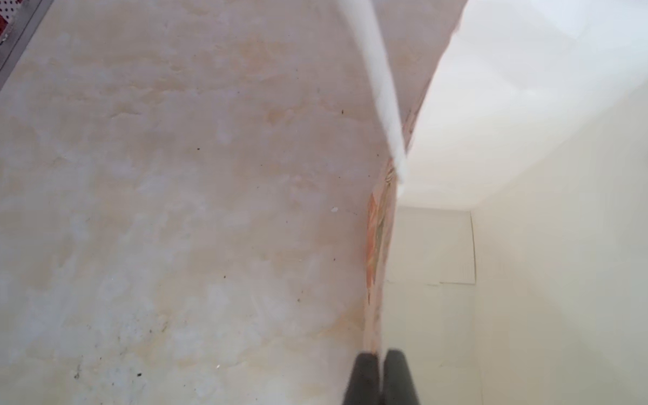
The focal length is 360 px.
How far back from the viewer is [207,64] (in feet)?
1.302

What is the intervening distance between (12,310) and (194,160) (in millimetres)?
168

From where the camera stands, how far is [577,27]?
11.5 centimetres

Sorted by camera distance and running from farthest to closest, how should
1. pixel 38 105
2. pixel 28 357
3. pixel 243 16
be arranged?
1. pixel 243 16
2. pixel 38 105
3. pixel 28 357

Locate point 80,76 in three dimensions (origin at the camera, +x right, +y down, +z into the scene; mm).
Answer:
(-234, -117, 388)

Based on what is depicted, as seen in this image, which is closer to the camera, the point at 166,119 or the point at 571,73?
the point at 571,73

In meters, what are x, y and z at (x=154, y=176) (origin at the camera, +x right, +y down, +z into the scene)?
(-0.153, -0.025, 0.364)

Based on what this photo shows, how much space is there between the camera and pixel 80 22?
404mm

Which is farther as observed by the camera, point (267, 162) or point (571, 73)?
point (267, 162)

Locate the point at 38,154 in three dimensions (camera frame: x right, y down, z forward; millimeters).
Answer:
(-250, -43, 366)

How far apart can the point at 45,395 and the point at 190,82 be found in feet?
0.876

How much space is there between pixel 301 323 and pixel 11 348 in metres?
0.215

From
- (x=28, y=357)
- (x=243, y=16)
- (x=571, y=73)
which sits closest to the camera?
(x=571, y=73)

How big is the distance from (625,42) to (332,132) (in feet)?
0.926

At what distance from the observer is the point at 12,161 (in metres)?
0.364

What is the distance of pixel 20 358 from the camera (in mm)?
324

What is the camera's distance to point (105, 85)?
38.6 cm

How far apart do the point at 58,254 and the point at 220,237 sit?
12.5 centimetres

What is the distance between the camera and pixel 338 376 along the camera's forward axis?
0.323 metres

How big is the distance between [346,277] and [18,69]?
363 millimetres

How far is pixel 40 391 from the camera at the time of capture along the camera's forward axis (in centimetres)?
31.9

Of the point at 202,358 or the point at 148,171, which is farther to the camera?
the point at 148,171

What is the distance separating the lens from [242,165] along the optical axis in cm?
36.9
